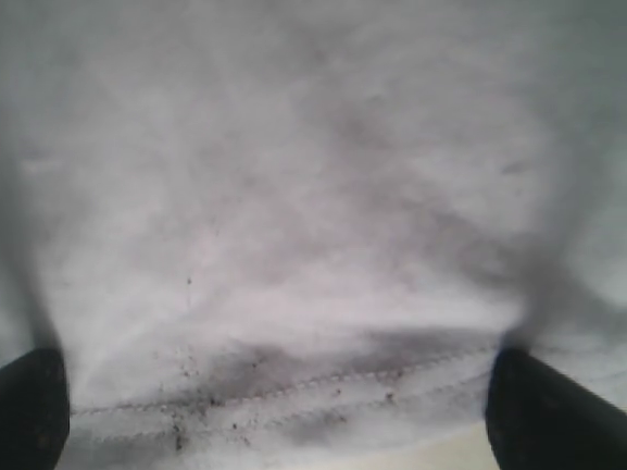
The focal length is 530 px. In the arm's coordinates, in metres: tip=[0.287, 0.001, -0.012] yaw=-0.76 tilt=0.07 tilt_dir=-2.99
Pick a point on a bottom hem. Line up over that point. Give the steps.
Bottom hem: at (279, 397)
Where the gripper would land: (275, 382)
Gap right in the picture ≈ 0.001 m
Gap up in the picture ≈ -0.004 m
Picture right, in the arm's axes = (cos(yaw), sin(yaw)) = (cos(-0.76), sin(-0.76)) = (0.725, -0.689)
Picture up, in the arm's axes = (-sin(yaw), cos(yaw)) = (0.689, 0.725)
Move = gap right * picture right + gap up * picture up = 0.001 * (0.725, -0.689) + (-0.004) * (0.689, 0.725) = (-0.002, -0.004) m
Goal = tip + move = (0.287, 0.001) + (-0.002, -0.004) = (0.285, -0.003) m
Length of the move = sqrt((-0.002)^2 + (-0.004)^2) = 0.004 m
Lined up before moving (within 0.02 m)? 0.004 < 0.02, so yes
